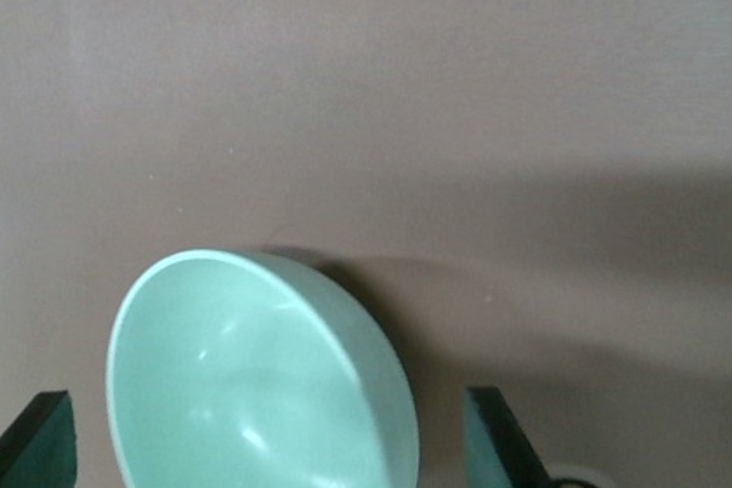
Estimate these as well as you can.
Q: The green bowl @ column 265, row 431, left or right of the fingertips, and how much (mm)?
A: 9 mm left
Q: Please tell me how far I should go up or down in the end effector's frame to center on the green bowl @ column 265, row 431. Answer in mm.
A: 71 mm down
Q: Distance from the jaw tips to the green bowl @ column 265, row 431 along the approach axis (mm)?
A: 114 mm
